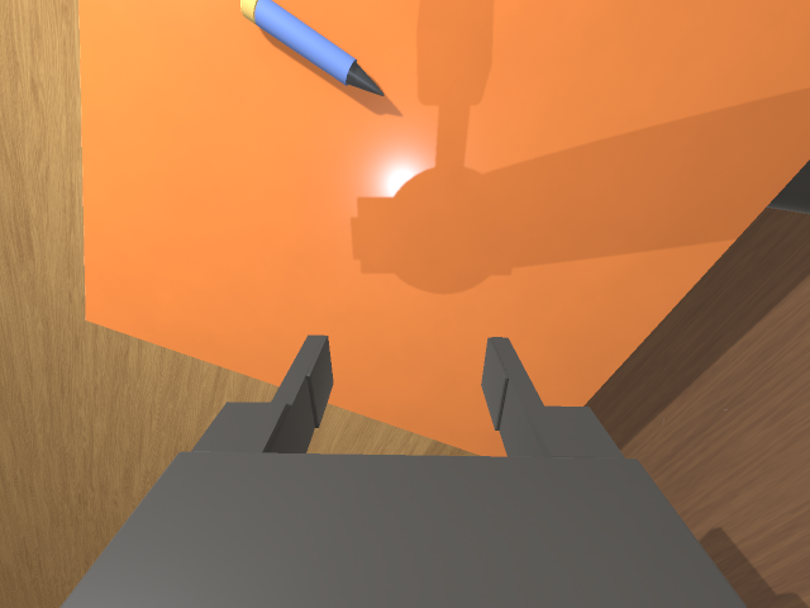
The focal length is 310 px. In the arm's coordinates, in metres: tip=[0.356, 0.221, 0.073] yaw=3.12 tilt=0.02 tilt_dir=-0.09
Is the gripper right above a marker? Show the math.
Marker: at (308, 43)
Where the gripper would land: (412, 247)
Offset right in the image ≈ -0.067 m
Offset up in the image ≈ 0.136 m
Image right, in the arm's axes = (cos(yaw), sin(yaw)) = (cos(3.12), sin(3.12)) = (-1.000, 0.022)
Image up, in the arm's axes = (-sin(yaw), cos(yaw)) = (-0.022, -1.000)
Move = offset right × image right + offset up × image up = -0.067 × (-1.000, 0.022) + 0.136 × (-0.022, -1.000) = (0.064, -0.137) m
Target = tip + move = (0.356, 0.221) + (0.064, -0.137) = (0.420, 0.084) m
Length of the move = √(0.064² + (-0.137)²) = 0.151 m
Lined up (within 0.02 m)? 0.151 ≥ 0.02, so no
